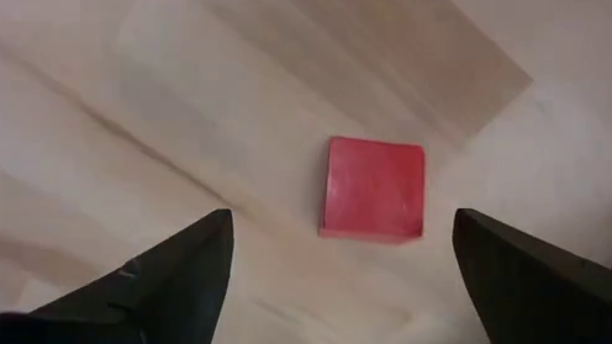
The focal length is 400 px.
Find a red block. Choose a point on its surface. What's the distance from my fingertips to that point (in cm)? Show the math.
Where the fingertips would meet: at (354, 230), depth ≈ 10.9 cm
Red block: at (375, 169), depth ≈ 12.2 cm
Forward = object depth − fingertip depth = 12.2 − 10.9 = 1.3 cm
Right of the fingertips ≈ 0.8 cm
Down from the fingertips ≈ -1.6 cm
Straight-line distance = √(forward² + right² + down²) = √(1.3² + 0.8² + (-1.6)²) = 2.2 cm
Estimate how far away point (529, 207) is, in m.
0.14
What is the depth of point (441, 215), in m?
0.14
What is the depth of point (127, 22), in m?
0.12
